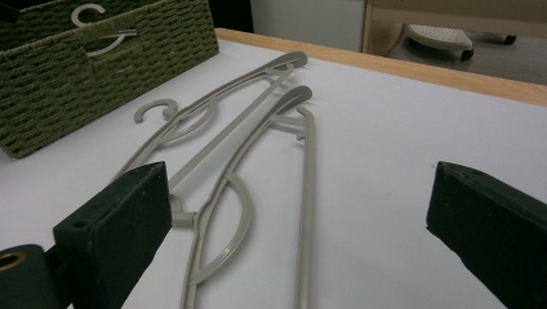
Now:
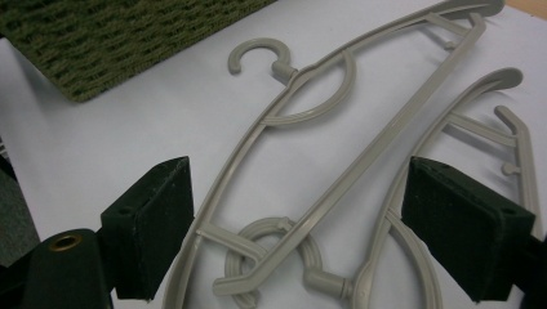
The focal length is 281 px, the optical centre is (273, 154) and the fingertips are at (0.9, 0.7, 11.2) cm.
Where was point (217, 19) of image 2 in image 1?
[127, 93]
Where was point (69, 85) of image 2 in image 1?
[9, 144]
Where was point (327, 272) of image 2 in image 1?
[185, 215]
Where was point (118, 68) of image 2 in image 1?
[50, 130]
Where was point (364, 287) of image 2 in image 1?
[205, 214]
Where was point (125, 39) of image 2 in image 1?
[55, 109]
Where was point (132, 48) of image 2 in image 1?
[61, 115]
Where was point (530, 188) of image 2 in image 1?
[310, 143]
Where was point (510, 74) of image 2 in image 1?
[303, 89]
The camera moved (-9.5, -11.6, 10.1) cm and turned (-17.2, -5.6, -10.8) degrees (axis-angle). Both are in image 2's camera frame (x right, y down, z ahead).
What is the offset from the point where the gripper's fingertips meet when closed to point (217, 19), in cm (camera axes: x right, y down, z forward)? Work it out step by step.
Same point in image 1: (127, 93)
Lens distortion: small
Corrected for the turn = (127, 93) rotated by (17.2, 5.6, 10.8) degrees = (167, -27)
Shift in x = 167 - 217 = -50 px
Pixels from centre = 167 - 273 = -106 px
Depth = (focal length * move right - pixels from centre * move ahead) / shift = (281 * (-9.5) - (-106) * 10.1) / (-50) = (-2669.5 - (-1070.6)) / (-50) = -1598.9 / (-50) = 32.0 cm
Right of the camera = (x - centre x) * depth / focal length = (217 - 273) * 32.0 / 281 = -6.4 cm
Down from the camera = (y - centre y) * depth / focal length = (19 - 154) * 32.0 / 281 = -15.4 cm
Offset = (right, down, depth) - fingertips = (-6.4, -15.4, 32.0) - (0.9, 0.7, 11.2) = (-7.3, -16.1, 20.8) cm
Would closing now pinch that exact spot? no
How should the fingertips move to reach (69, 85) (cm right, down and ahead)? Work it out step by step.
Same point in image 1: (9, 144)
Lens distortion: small
Corrected for the turn = (9, 144) rotated by (17.2, 5.6, 10.8) degrees = (52, 13)
Shift in y = 13 - 85 = -72 px
Pixels from centre = 13 - 154 = -141 px
Depth = (focal length * move down - pixels from centre * move ahead) / shift = (281 * (-11.6) - (-141) * 10.1) / (-72) = (-3259.6 - (-1424.1)) / (-72) = -1835.5 / (-72) = 25.5 cm
Right of the camera: about -18.7 cm
Down from the camera: about -6.3 cm
Offset = (right, down, depth) - fingertips = (-18.7, -6.3, 25.5) - (0.9, 0.7, 11.2) = (-19.6, -7.0, 14.3) cm
Would closing now pinch that exact spot? no
